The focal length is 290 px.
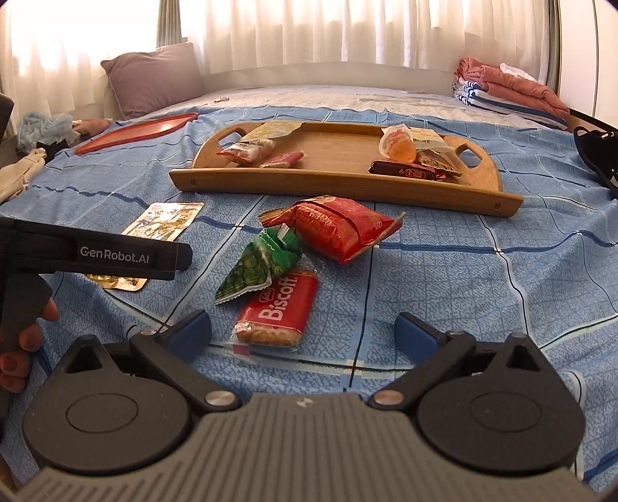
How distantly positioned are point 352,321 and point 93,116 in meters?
1.531

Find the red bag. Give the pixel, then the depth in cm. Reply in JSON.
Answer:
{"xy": [331, 228], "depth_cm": 17.6}

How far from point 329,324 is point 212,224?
0.142 m

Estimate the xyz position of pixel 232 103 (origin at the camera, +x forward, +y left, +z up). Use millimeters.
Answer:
(997, 287, 557)

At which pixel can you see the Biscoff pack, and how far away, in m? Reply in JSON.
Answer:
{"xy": [279, 309], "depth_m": 0.148}

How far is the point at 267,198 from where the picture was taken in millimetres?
280

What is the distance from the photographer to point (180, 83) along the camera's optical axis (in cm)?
135.4

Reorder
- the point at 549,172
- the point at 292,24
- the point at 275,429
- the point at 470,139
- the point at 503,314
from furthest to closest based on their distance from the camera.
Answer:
1. the point at 292,24
2. the point at 470,139
3. the point at 549,172
4. the point at 503,314
5. the point at 275,429

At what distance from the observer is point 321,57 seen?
1.373 metres

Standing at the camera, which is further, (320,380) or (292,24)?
(292,24)

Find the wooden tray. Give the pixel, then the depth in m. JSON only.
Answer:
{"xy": [347, 185], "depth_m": 0.264}

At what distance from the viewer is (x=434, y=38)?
1.149m

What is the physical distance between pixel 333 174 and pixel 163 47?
1648mm

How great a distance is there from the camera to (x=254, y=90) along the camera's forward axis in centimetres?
136.6

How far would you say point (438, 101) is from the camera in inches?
42.21

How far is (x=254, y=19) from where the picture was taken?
1293mm

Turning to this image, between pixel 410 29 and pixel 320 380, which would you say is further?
pixel 410 29

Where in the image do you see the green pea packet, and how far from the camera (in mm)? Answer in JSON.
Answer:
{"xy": [258, 266], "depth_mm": 158}

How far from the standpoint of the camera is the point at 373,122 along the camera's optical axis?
1.779 feet

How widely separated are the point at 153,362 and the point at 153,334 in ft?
0.071

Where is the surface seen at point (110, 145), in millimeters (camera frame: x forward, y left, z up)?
(589, 508, 263)
